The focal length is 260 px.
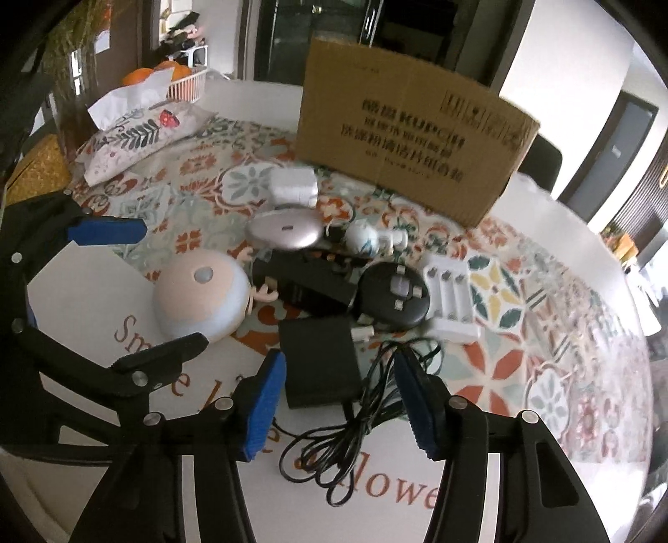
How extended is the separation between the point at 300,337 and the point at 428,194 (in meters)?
0.202

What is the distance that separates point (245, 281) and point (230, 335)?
0.038 meters

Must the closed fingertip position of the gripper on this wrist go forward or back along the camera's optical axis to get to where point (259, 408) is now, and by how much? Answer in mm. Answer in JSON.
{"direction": "back", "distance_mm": 53}

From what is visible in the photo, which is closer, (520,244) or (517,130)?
(517,130)

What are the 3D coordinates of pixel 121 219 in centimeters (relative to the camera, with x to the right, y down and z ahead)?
(-13.8, -4.3, 11.6)

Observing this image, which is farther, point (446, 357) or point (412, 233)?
point (412, 233)

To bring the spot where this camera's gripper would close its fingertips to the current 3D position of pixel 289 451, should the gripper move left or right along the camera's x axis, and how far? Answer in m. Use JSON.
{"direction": "left", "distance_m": 0.030}

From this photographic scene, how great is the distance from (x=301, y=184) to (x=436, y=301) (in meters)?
0.151

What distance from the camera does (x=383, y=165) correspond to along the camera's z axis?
0.787 feet

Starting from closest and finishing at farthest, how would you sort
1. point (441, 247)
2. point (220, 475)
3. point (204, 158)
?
point (220, 475), point (441, 247), point (204, 158)

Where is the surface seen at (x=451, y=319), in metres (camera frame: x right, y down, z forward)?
(0.088, 0.025, 0.186)

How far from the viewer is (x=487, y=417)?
67mm

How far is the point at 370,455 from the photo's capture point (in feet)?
0.439

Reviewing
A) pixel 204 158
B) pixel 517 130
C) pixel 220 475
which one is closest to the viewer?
pixel 220 475

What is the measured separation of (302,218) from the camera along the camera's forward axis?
0.190m

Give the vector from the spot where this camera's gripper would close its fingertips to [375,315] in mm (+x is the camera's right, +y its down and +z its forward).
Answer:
(23, -19, 35)

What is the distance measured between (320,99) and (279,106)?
0.283m

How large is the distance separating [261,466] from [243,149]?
345mm

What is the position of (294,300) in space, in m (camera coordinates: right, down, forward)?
(-0.030, 0.009, 0.174)

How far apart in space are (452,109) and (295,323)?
21.3 cm

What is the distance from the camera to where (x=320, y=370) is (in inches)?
5.09

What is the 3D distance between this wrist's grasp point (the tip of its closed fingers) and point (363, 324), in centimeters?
4.6

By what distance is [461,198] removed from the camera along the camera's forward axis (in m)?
0.232

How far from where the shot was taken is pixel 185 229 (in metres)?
0.204

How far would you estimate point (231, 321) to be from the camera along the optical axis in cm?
14.6

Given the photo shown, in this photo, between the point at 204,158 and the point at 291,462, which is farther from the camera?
the point at 204,158

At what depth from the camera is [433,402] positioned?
0.074 meters
